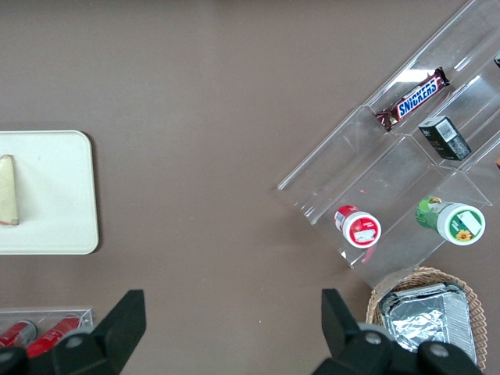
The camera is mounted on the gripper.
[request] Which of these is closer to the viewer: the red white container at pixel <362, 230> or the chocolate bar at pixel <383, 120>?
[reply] The red white container
